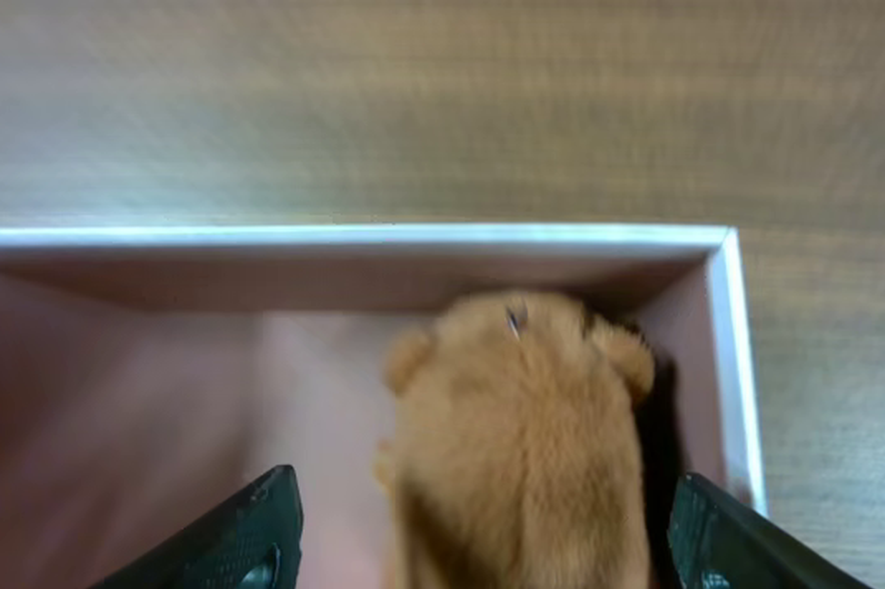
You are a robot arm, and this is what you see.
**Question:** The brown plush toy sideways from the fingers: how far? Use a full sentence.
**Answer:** The arm's lateral step to align the jaws with the brown plush toy is 3 millimeters to the right.

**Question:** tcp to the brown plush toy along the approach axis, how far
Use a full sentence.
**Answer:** In the pointing direction, the distance still to close between the jaws and the brown plush toy is 15 millimeters.

